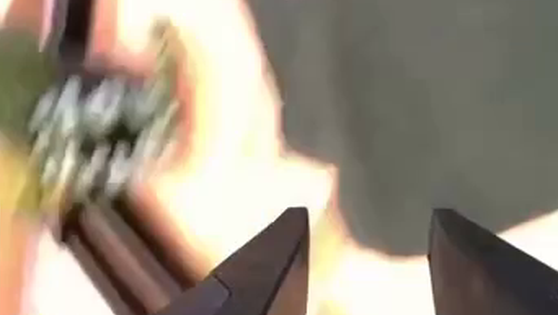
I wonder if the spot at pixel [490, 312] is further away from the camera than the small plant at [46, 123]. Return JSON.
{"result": false}
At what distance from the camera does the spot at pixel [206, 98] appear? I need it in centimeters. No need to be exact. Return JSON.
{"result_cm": 28}
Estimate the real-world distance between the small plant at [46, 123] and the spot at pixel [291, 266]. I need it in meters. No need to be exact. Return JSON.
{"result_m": 0.21}
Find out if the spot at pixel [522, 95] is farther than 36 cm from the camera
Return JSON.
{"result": false}
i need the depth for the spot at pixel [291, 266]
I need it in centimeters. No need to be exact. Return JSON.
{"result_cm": 8}
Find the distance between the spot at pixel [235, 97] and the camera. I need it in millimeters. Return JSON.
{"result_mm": 262}
